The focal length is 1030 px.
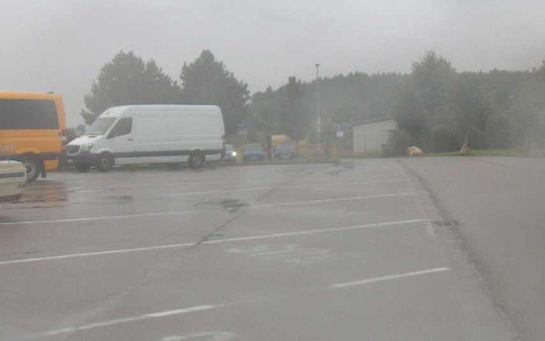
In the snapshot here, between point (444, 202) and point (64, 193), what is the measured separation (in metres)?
13.4

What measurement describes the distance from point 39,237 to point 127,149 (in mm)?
28466

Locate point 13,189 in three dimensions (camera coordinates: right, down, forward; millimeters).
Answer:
(-3874, 269, 15664)

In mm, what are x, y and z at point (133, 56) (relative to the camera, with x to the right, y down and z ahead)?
(-6411, -5015, 47662)

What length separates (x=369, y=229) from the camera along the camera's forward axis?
44.8 ft

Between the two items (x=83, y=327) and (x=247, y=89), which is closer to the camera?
(x=83, y=327)

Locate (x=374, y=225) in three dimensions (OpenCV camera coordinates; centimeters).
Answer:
(140, 72, 1423)

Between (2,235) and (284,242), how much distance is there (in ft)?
12.3

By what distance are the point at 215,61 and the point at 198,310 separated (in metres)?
44.4

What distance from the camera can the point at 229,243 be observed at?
12.5 m

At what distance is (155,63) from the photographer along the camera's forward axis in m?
48.2

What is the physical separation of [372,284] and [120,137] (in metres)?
33.0

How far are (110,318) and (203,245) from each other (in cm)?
437

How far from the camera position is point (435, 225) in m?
14.2

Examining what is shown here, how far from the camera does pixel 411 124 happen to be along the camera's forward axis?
76.4 metres

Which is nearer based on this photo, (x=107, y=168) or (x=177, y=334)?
(x=177, y=334)

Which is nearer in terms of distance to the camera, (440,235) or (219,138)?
(440,235)

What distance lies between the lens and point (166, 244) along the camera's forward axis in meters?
12.4

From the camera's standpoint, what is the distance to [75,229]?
14.0 m

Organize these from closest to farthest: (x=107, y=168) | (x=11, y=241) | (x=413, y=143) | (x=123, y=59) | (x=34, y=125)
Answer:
(x=11, y=241)
(x=34, y=125)
(x=107, y=168)
(x=123, y=59)
(x=413, y=143)

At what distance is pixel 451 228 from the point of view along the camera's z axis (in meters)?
13.5

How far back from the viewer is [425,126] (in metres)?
77.4

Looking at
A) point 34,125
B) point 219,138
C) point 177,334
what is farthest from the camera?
point 219,138
